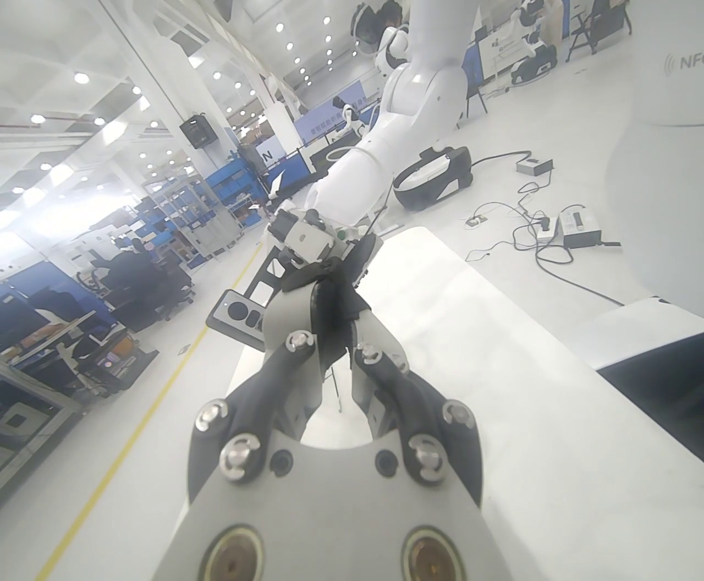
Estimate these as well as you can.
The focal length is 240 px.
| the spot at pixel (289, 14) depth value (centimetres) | 503 |
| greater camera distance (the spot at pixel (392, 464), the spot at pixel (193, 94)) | spot at pixel (193, 94) |
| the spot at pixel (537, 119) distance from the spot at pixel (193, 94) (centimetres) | 559 |
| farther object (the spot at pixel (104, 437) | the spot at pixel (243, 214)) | spot at pixel (243, 214) |
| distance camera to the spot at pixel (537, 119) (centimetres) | 277 |
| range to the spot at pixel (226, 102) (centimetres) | 563 |
